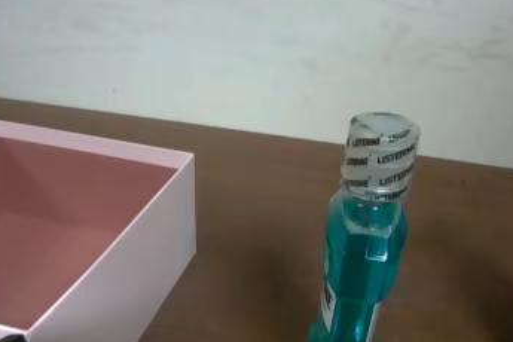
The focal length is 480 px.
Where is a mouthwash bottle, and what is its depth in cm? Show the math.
Pixel: (366, 231)
Edge pixels: (324, 265), (396, 276)
Apparent size = sqrt((396 - 324)**2 + (276 - 265)**2) = 73 px
Real size ~ 3.3 cm
Distance = focal length * real size / apparent size = 480 * 3.3 / 73 = 21.7 cm
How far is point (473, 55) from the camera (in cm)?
54.6
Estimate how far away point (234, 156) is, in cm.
57.9
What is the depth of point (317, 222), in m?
0.467
